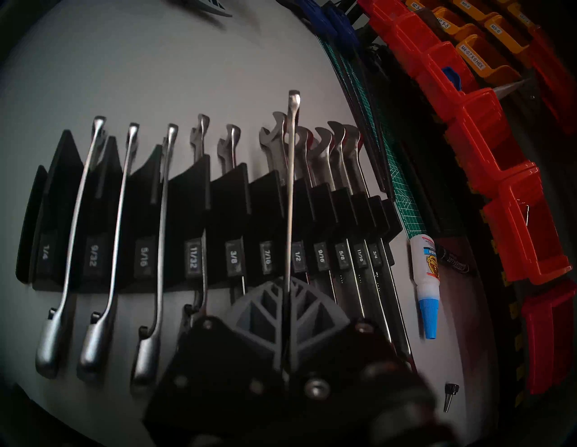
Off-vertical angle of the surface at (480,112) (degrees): 10°
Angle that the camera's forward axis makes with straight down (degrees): 41°
